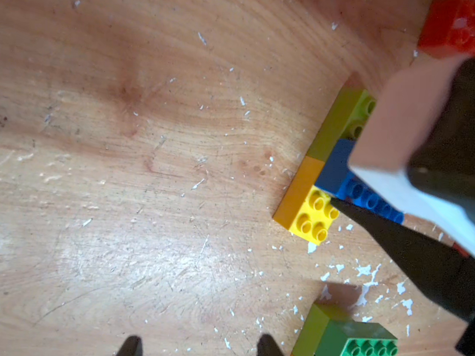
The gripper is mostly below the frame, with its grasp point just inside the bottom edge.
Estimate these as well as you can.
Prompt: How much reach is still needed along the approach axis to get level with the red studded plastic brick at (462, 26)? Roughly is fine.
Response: About 15 cm

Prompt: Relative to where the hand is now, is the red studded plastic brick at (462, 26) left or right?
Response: Right

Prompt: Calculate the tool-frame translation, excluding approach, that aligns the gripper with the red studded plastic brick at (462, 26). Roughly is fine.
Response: Right 18 cm, up 9 cm

